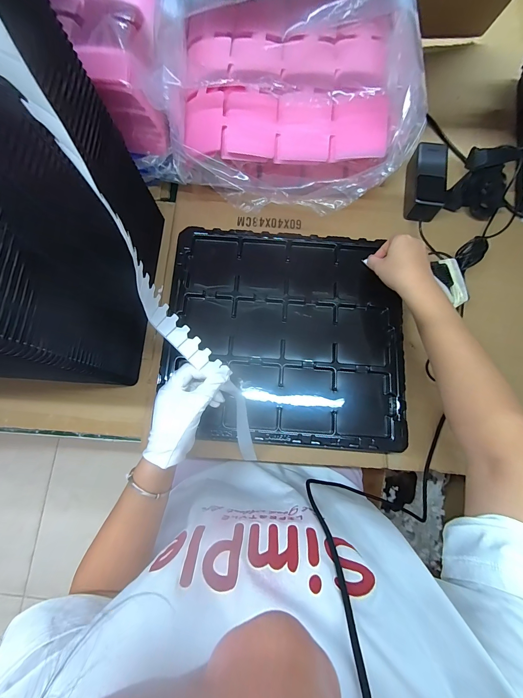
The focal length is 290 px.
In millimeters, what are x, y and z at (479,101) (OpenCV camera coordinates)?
(445, -506, 585)

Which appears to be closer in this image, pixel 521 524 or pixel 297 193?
pixel 521 524

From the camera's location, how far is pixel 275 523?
0.311 metres

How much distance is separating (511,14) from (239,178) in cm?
75.8

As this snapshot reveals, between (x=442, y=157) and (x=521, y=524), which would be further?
(x=442, y=157)

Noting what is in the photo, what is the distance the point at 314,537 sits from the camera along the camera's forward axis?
29.0 cm

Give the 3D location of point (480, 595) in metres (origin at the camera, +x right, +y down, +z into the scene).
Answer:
(0.168, 0.189, 0.221)

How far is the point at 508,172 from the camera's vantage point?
509 millimetres

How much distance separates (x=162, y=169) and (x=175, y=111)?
0.404ft

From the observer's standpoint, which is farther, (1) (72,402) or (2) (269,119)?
(1) (72,402)

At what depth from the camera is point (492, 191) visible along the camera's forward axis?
1.689ft

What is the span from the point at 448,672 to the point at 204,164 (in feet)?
1.957

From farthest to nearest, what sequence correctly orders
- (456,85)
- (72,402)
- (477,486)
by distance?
(456,85)
(72,402)
(477,486)

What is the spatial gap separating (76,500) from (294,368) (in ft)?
3.803

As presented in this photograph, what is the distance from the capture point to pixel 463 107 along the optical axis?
59.4cm

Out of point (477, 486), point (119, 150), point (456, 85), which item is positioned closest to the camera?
point (477, 486)

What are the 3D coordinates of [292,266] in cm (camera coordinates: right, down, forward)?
(5.2, -13.8, 48.3)

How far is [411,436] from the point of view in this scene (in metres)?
0.467

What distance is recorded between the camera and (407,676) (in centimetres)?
18.8

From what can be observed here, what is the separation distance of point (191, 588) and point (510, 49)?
3.480ft

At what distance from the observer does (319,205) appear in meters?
0.442

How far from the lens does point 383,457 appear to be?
45.4 centimetres

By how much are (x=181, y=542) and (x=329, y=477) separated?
1.062 ft
